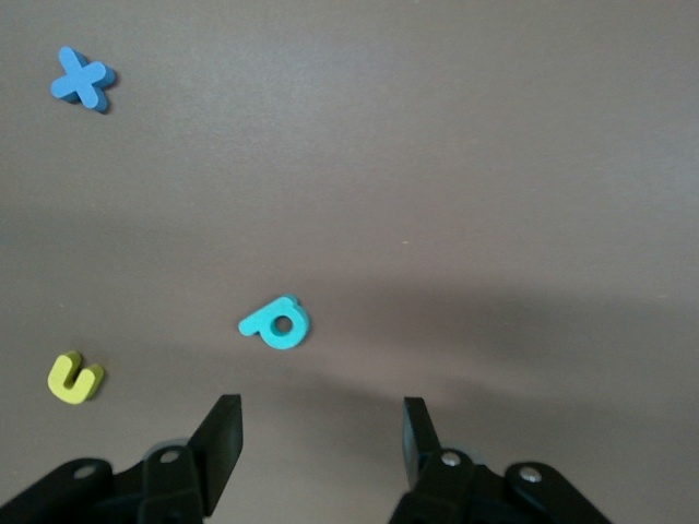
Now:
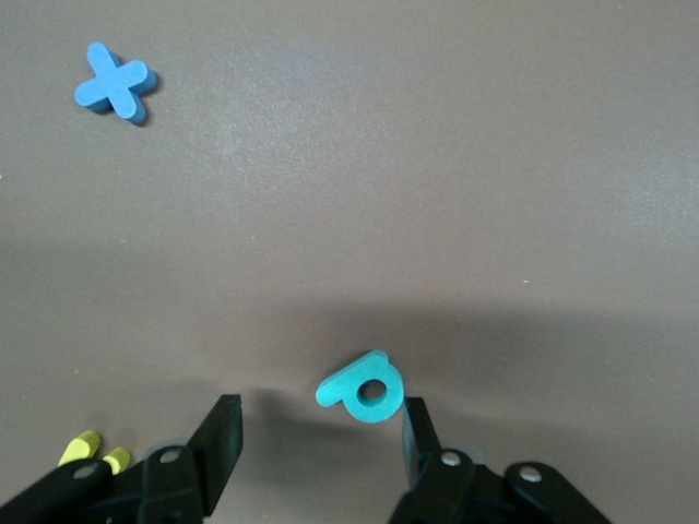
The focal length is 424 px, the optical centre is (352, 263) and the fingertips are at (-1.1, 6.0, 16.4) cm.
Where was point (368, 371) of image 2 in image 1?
[278, 309]
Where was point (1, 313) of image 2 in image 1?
[3, 259]
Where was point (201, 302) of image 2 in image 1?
[154, 254]
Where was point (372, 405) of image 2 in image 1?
[282, 336]
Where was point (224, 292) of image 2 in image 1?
[172, 245]
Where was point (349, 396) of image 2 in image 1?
[264, 328]
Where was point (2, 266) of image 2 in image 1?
[2, 223]
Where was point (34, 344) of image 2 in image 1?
[29, 284]
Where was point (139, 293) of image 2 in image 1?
[107, 245]
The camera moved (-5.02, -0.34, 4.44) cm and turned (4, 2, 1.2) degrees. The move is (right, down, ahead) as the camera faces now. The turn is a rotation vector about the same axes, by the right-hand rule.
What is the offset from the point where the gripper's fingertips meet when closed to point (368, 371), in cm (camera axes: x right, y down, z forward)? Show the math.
Match in image 1: (278, 309)
Lens distortion: small
With the camera's turn undone = (278, 309) rotated by (-4, -2, -1.2) degrees = (263, 341)
Parallax in x = 263 − 368 = -105 px
Pixels from centre = 263 − 352 = -89 px
Depth = (focal length × move right − pixels from centre × move ahead) ÷ parallax = (424 × (-5.02) − (-89) × 4.44) ÷ (-105) = (-2128.48 − (-395.16)) ÷ (-105) = -1733.32 ÷ (-105) = 16.5 cm
Right of the camera = (x − centre x) × depth ÷ focal length = (368 − 352) × 16.5 ÷ 424 = 0.6 cm
Down from the camera = (y − centre y) × depth ÷ focal length = (371 − 263) × 16.5 ÷ 424 = 4.2 cm
From the fingertips = (right, down, depth) − fingertips = (0.6, 4.2, 16.5) − (-1.1, 6.0, 16.4) = (1.7, -1.8, 0.1) cm
If I closed now, would that point be between the fingertips? maybe
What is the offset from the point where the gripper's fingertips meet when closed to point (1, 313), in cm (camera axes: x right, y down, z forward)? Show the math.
Match in image 1: (3, 259)
Lens distortion: small, but the parallax is too slight for a reliable depth
Depth ≈ 17.7 cm
Right of the camera = (x − centre x) × depth ÷ focal length = (1 − 352) × 17.7 ÷ 424 = -14.7 cm
Down from the camera = (y − centre y) × depth ÷ focal length = (313 − 263) × 17.7 ÷ 424 = 2.1 cm
From the fingertips = (right, down, depth) − fingertips = (-14.7, 2.1, 17.7) − (-1.1, 6.0, 16.4) = (-13.6, -3.9, 1.3) cm
If I closed now, would that point be between the fingertips? no
